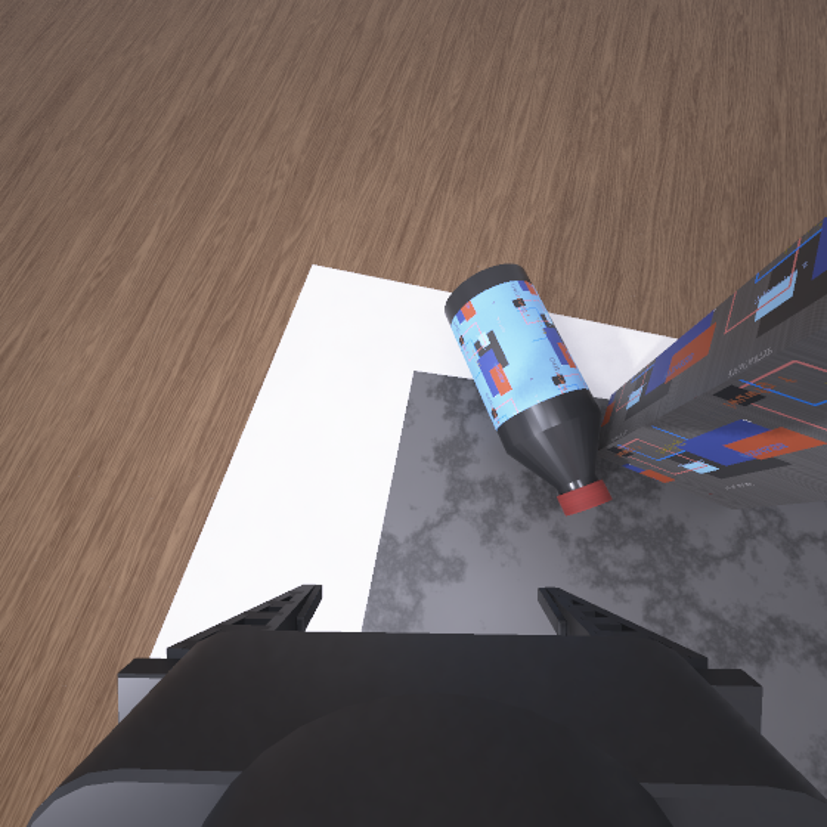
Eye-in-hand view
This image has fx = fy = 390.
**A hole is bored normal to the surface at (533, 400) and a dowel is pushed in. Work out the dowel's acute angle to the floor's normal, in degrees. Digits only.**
22

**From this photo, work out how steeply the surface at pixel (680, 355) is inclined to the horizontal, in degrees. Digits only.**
90

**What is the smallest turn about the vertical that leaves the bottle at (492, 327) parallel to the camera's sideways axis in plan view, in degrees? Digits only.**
70

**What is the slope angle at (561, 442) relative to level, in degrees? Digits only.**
34

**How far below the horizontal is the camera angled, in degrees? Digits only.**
72

